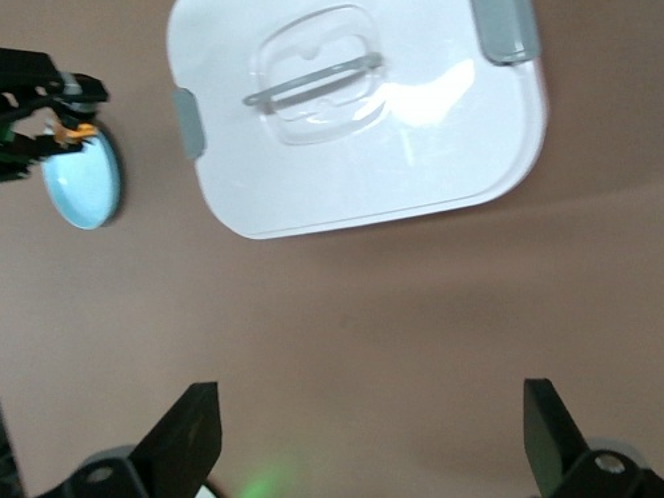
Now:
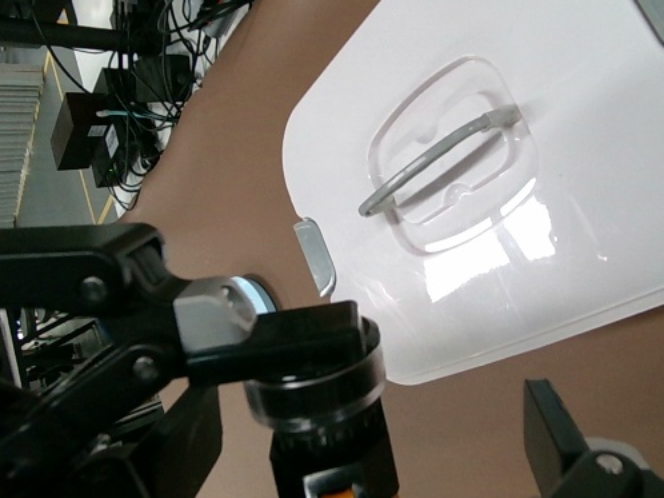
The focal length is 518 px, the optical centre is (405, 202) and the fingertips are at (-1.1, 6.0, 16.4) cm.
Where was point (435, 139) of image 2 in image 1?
[316, 61]
